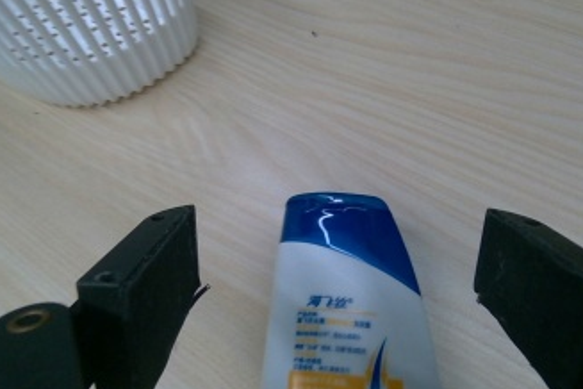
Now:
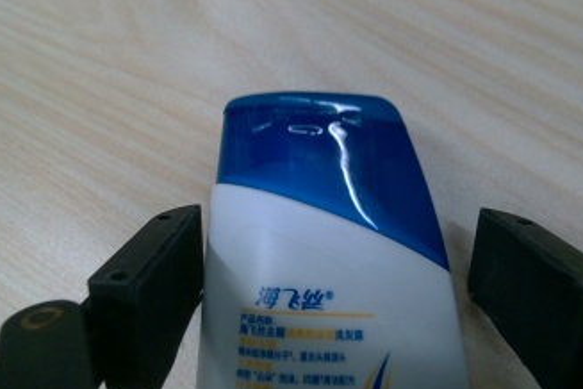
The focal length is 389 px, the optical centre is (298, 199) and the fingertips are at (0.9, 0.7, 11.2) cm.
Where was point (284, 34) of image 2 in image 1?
[316, 164]
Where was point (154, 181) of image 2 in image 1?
[228, 251]
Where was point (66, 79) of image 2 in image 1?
[175, 186]
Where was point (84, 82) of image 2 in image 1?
[186, 189]
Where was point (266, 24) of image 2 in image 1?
[304, 158]
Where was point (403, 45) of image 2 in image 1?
[391, 173]
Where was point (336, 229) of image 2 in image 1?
[352, 264]
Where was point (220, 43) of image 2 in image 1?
[274, 168]
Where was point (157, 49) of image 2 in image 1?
[234, 170]
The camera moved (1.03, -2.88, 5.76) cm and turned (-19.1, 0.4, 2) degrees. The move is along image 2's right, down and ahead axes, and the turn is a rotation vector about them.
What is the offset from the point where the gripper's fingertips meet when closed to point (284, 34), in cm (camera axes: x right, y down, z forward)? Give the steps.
Same point in image 1: (316, 164)
Lens distortion: small
With the camera's turn undone = (316, 164) rotated by (19.1, -0.4, -2) degrees = (311, 23)
Shift in x = 311 − 284 = 27 px
Pixels from centre = 311 − 298 = 13 px
Depth = (focal length × move right − pixels from centre × move ahead) ÷ shift = (389 × 1.03 − 13 × 5.76) ÷ 27 = (400.67 − 74.88) ÷ 27 = 325.79 ÷ 27 = 12.1 cm
Right of the camera = (x − centre x) × depth ÷ focal length = (284 − 298) × 12.1 ÷ 389 = -0.4 cm
Down from the camera = (y − centre y) × depth ÷ focal length = (34 − 199) × 12.1 ÷ 389 = -5.1 cm
From the fingertips = (right, down, depth) − fingertips = (-0.4, -5.1, 12.1) − (0.9, 0.7, 11.2) = (-1.3, -5.8, 0.9) cm
If I closed now, would that point be between the fingertips? no
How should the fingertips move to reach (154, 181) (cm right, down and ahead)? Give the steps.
Same point in image 1: (228, 251)
Lens distortion: small
With the camera's turn undone = (228, 251) rotated by (19.1, -0.4, -2) degrees = (224, 122)
Shift in x = 224 − 154 = 70 px
Pixels from centre = 224 − 298 = -74 px
Depth = (focal length × move right − pixels from centre × move ahead) ÷ shift = (389 × 1.03 − (-74) × 5.76) ÷ 70 = (400.67 − (-426.24)) ÷ 70 = 826.91 ÷ 70 = 11.8 cm
Right of the camera = (x − centre x) × depth ÷ focal length = (154 − 298) × 11.8 ÷ 389 = -4.4 cm
Down from the camera = (y − centre y) × depth ÷ focal length = (181 − 199) × 11.8 ÷ 389 = -0.5 cm
From the fingertips = (right, down, depth) − fingertips = (-4.4, -0.5, 11.8) − (0.9, 0.7, 11.2) = (-5.3, -1.2, 0.6) cm
If I closed now, would that point be between the fingertips? no
